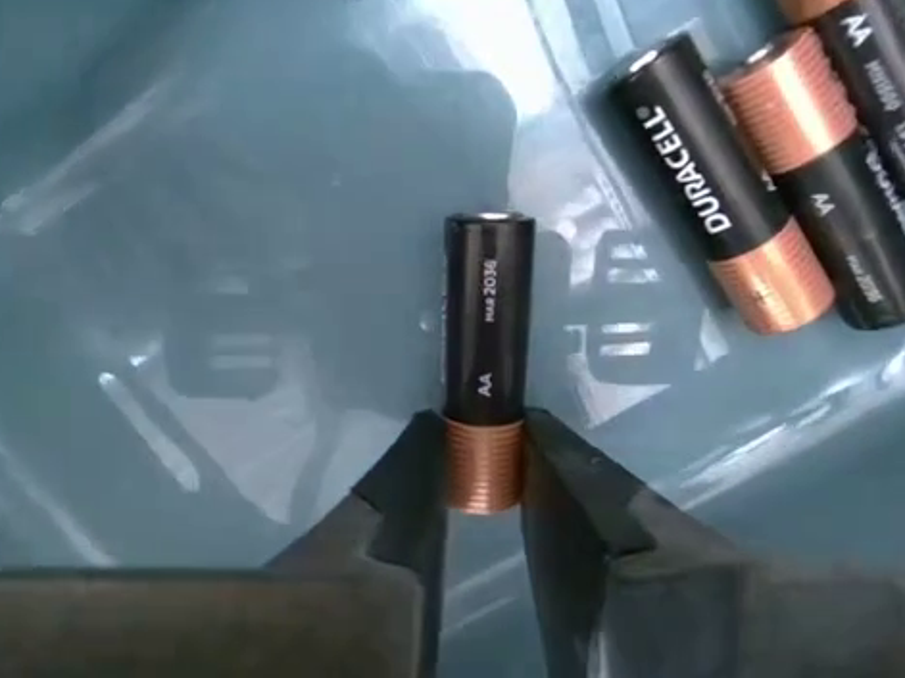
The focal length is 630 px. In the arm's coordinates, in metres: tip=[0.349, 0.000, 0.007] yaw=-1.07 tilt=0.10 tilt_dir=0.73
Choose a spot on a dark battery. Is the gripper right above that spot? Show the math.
Dark battery: pixel (487, 352)
Where the gripper would land: (471, 445)
Error right in the image ≈ 0.001 m
Error up in the image ≈ 0.020 m
Image right, in the arm's axes = (cos(yaw), sin(yaw)) = (cos(-1.07), sin(-1.07)) = (0.480, -0.877)
Image up, in the arm's axes = (-sin(yaw), cos(yaw)) = (0.877, 0.480)
Move = error right × image right + error up × image up = 0.001 × (0.480, -0.877) + 0.020 × (0.877, 0.480) = (0.018, 0.009) m
Goal = tip + move = (0.349, 0.000) + (0.018, 0.009) = (0.367, 0.009) m
Length of the move = √(0.018² + 0.009²) = 0.02012 m
Lined up (within 0.02 m)? 0.02012 ≥ 0.02, so no
